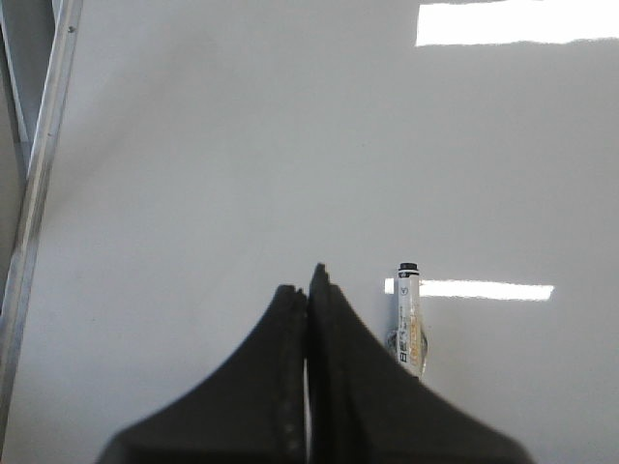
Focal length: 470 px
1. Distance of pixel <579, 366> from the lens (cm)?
35.1 centimeters
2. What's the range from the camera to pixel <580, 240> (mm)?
373 millimeters
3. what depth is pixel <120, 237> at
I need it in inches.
16.0 inches
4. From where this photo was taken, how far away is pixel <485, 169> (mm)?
393 millimeters
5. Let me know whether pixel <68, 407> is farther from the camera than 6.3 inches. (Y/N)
Y
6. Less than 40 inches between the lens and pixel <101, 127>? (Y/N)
Y
